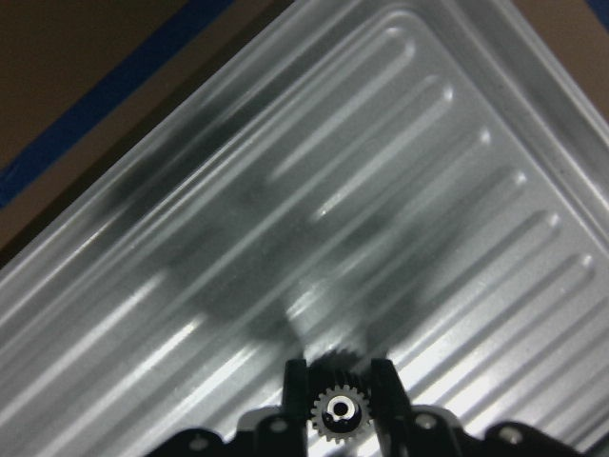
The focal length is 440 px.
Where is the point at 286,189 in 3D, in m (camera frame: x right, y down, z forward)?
(-0.007, -0.013, 0.151)

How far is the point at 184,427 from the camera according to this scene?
0.158 metres

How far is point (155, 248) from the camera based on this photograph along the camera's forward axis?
152mm

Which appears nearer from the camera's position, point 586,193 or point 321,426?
point 321,426

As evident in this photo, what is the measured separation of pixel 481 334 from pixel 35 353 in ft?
0.514

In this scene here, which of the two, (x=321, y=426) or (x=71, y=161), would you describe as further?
(x=71, y=161)

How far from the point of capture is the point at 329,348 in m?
0.156

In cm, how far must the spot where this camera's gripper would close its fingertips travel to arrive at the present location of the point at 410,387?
2.6

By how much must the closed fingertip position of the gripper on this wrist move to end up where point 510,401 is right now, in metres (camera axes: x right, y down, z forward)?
(0.062, 0.005, 0.000)

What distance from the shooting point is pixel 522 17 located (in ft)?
0.489

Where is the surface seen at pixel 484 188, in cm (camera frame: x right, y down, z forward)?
(6.2, -1.4, 15.3)

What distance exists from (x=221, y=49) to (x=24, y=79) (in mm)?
67

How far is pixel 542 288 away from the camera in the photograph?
15.7 centimetres

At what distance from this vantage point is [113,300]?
0.153m

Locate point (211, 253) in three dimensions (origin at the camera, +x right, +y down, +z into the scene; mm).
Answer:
(-33, 9, 152)

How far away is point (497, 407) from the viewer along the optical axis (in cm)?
16.0

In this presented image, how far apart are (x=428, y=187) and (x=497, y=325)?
0.055 meters

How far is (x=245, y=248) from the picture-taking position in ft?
0.500

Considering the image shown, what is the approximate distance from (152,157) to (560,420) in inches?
6.83

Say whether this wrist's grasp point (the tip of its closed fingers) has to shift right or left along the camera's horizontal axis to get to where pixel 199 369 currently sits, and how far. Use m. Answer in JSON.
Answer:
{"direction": "left", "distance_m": 0.049}

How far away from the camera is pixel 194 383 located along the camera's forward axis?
15.6 cm

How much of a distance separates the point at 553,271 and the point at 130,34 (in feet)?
0.546

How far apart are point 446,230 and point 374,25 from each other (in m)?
0.074
